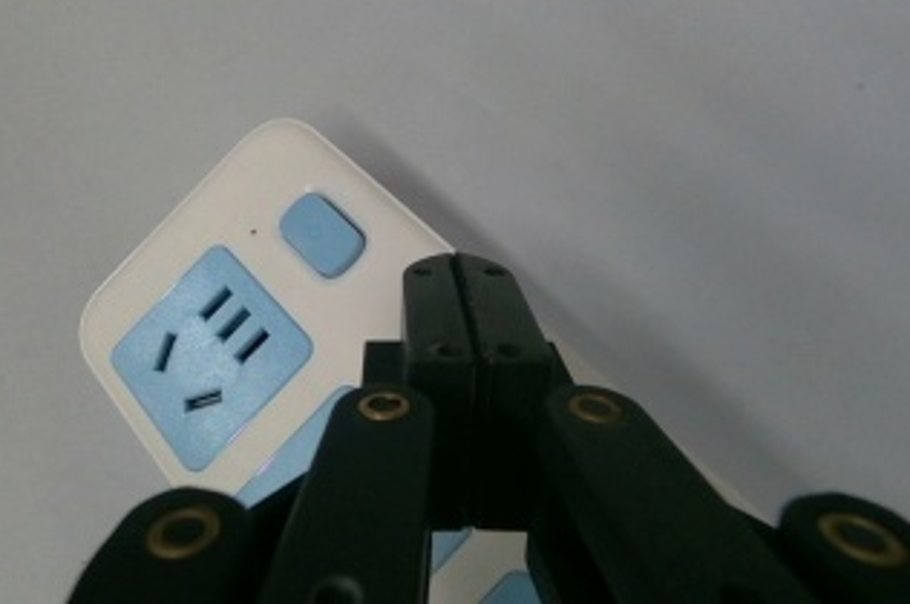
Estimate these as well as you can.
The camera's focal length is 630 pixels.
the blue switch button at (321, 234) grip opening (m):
0.011
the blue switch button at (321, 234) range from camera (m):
0.125
